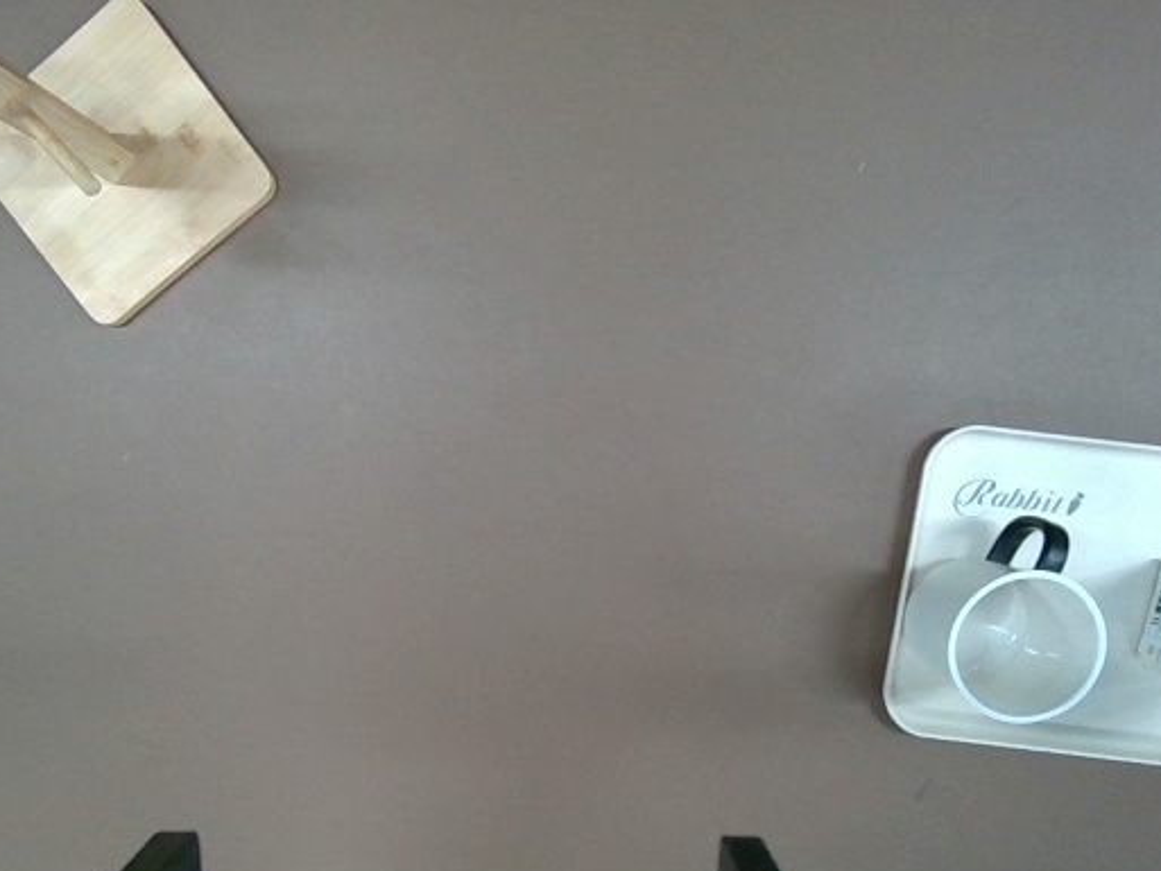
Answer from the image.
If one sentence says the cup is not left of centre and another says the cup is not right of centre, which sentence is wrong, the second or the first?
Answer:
the second
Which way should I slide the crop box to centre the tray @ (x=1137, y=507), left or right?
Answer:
right
